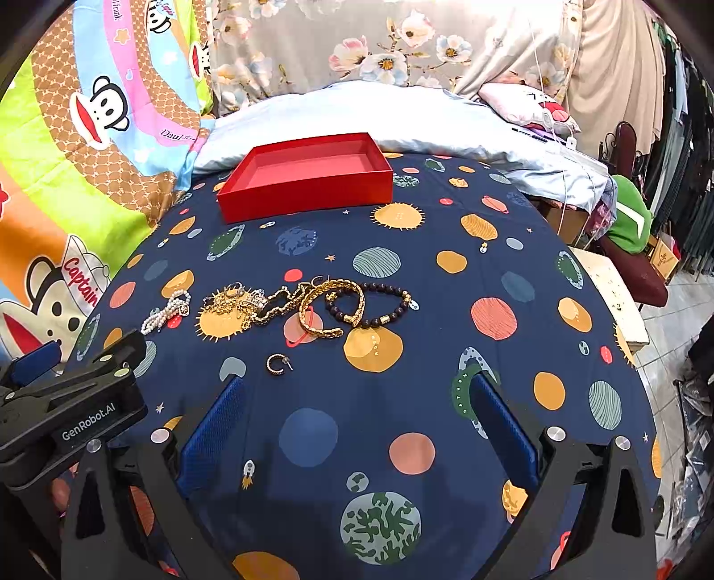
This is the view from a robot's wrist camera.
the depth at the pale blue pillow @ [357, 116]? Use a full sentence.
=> The distance from the camera to the pale blue pillow @ [357, 116] is 66.9 cm.
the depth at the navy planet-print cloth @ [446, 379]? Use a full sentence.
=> The distance from the camera to the navy planet-print cloth @ [446, 379] is 19.5 cm.
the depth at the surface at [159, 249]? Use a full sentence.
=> The distance from the camera to the surface at [159, 249] is 33.5 cm.
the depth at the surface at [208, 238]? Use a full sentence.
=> The distance from the camera to the surface at [208, 238] is 33.9 cm.
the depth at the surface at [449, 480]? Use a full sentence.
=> The distance from the camera to the surface at [449, 480] is 14.6 cm.
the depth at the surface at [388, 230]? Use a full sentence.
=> The distance from the camera to the surface at [388, 230] is 32.3 cm.
